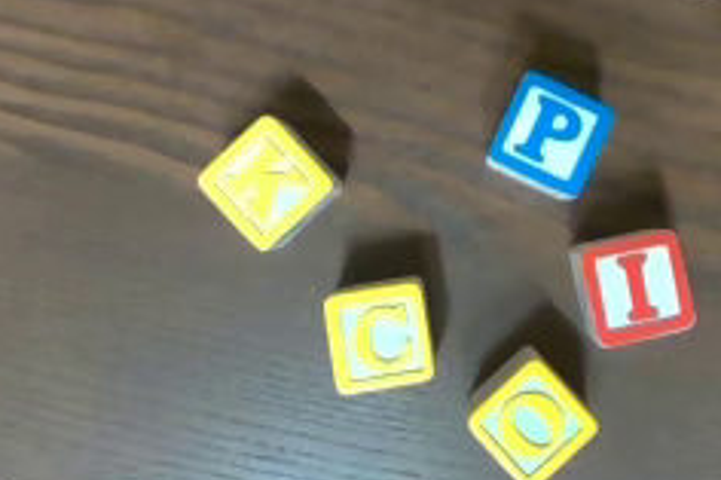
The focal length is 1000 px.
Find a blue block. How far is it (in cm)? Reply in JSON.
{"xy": [557, 126], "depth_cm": 29.9}
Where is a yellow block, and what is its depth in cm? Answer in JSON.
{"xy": [374, 316], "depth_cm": 29.6}
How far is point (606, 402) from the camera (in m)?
0.33
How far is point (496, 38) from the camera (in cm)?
33.0
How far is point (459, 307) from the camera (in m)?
0.33
